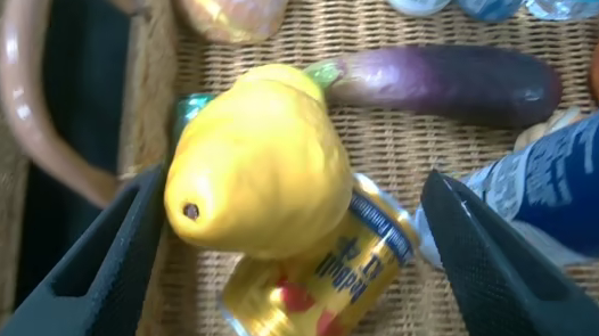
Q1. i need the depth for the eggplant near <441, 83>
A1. 8.5 inches

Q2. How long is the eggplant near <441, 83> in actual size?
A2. 5.6 inches

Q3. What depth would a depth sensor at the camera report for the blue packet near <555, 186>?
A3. 4.7 inches

